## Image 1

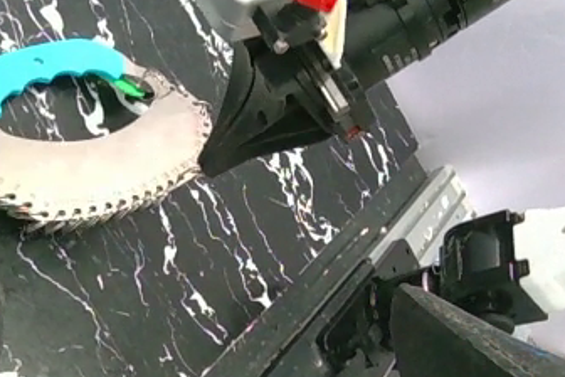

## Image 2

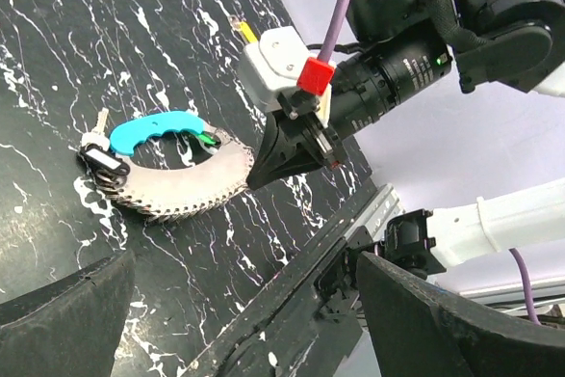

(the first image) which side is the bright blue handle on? left
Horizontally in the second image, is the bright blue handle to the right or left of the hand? left
